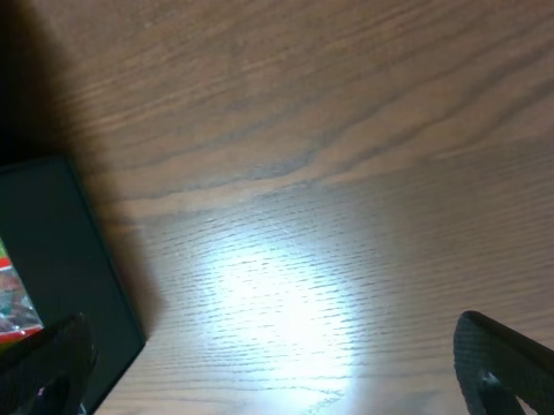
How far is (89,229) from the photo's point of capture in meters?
0.292

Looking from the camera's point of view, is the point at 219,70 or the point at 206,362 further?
the point at 206,362

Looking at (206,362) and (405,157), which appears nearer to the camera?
(405,157)

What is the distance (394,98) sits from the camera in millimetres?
231

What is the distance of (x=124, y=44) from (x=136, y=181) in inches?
3.82

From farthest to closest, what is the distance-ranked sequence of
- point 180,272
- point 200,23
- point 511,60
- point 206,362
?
1. point 206,362
2. point 180,272
3. point 200,23
4. point 511,60

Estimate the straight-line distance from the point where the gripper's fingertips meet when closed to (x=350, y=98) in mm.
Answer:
181

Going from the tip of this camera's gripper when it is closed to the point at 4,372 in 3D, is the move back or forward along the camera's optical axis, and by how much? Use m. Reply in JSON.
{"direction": "back", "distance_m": 0.028}

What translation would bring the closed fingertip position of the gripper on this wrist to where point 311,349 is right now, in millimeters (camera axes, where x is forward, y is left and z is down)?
(206, -30, 80)

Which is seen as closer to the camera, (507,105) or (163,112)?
(507,105)

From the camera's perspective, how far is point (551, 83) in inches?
8.39

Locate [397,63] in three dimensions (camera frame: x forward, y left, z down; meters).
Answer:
(0.224, -0.072, -0.086)

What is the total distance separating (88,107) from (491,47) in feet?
0.876

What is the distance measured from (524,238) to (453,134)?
0.273 feet

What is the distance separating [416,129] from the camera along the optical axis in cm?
23.4

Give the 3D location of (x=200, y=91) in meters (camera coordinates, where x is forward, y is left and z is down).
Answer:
(0.252, 0.052, -0.079)

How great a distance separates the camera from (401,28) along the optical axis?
0.218 meters

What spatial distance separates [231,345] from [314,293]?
0.090 m

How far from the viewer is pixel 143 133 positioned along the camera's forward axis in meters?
0.269

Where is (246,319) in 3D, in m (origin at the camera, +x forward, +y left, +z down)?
(0.304, 0.025, 0.091)

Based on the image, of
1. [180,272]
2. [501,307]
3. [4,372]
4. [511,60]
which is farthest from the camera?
[180,272]

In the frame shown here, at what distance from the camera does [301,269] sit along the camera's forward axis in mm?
280

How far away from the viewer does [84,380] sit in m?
0.094

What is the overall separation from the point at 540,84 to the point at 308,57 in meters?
0.134

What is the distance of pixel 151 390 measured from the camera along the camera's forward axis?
35.1cm

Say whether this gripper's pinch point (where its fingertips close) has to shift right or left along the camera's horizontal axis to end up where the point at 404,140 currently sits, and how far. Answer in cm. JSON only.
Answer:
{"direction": "right", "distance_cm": 8.3}

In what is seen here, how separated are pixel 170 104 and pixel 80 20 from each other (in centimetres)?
8.4
